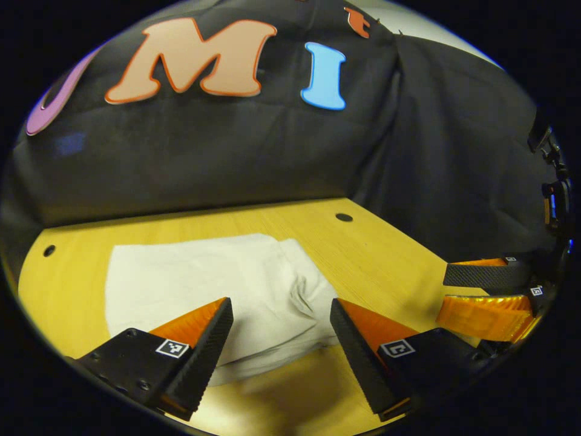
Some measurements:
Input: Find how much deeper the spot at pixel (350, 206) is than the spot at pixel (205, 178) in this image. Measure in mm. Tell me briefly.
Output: Around 241 millimetres deeper.
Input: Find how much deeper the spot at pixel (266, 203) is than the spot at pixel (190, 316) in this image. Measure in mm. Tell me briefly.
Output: Around 461 millimetres deeper.
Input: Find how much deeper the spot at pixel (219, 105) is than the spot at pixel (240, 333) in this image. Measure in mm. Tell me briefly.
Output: Around 140 millimetres deeper.
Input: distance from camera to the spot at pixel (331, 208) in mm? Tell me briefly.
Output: Roughly 615 millimetres from the viewpoint.
